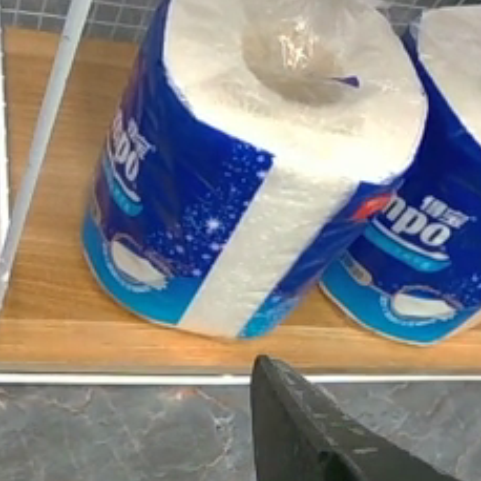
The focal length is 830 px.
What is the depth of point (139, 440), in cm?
33.4
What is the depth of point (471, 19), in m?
0.334
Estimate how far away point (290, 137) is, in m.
0.263
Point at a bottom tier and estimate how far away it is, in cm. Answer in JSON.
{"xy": [59, 324], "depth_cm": 33.7}
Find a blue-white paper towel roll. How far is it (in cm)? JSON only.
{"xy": [265, 131], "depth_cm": 26.2}
